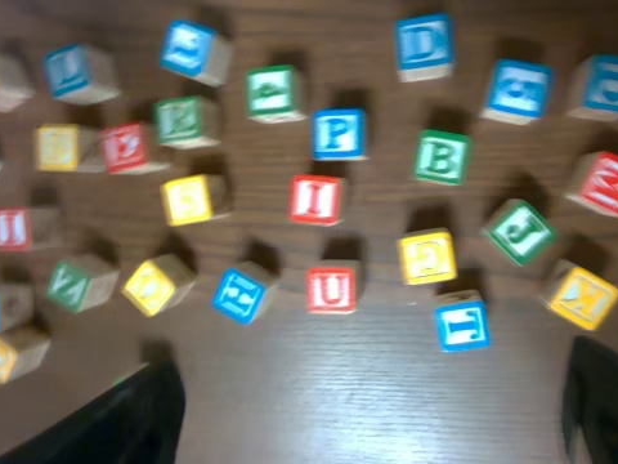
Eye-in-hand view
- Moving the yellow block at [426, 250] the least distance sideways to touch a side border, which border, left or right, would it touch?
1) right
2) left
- 1
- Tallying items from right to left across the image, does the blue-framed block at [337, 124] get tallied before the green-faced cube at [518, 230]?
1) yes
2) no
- 2
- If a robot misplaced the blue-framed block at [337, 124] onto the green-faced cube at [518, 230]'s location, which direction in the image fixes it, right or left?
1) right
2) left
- 2
